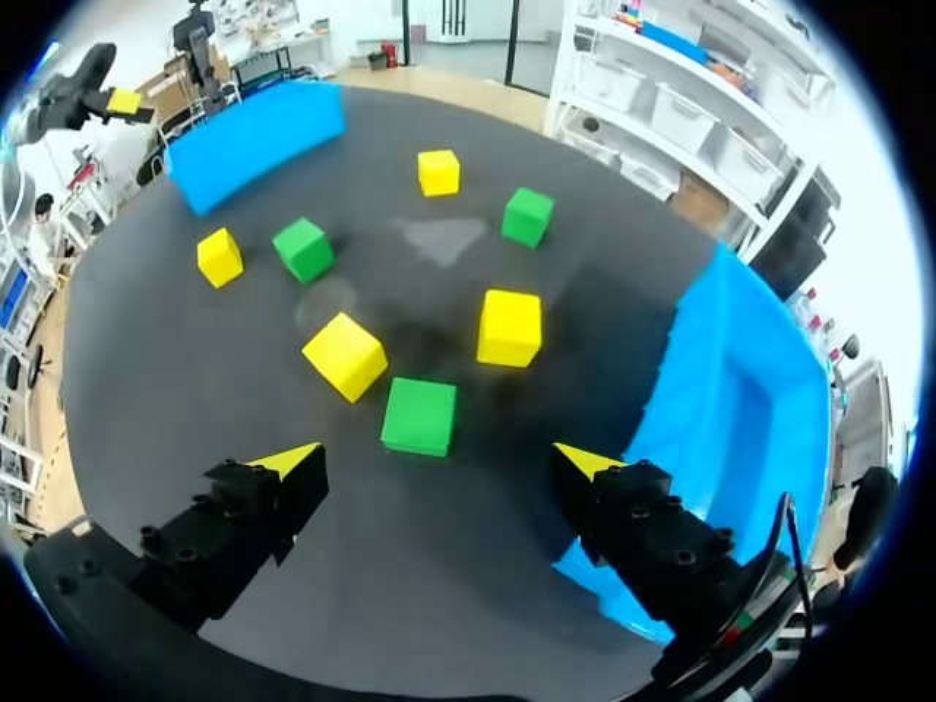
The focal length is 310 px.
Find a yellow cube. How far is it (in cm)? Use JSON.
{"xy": [342, 351], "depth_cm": 14.4}
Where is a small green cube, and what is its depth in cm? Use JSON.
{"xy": [528, 212], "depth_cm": 20.2}
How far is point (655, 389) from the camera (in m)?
0.162
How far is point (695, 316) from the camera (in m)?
0.152
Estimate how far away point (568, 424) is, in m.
0.160
